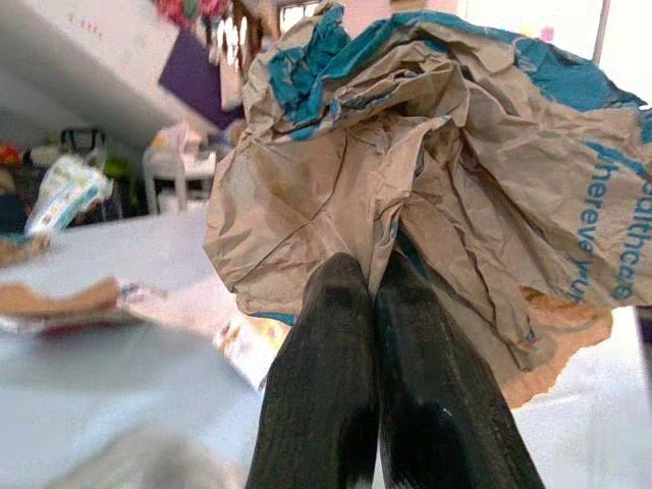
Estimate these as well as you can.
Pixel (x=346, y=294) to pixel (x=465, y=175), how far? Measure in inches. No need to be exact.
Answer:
2 in
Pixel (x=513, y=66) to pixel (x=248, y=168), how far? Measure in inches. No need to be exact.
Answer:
3 in
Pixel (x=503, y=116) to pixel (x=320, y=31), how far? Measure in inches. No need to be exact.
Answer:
2 in
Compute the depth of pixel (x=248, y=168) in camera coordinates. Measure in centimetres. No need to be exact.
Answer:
13 cm
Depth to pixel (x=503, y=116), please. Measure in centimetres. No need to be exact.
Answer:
10 cm
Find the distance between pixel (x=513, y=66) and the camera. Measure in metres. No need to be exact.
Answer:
0.10 m
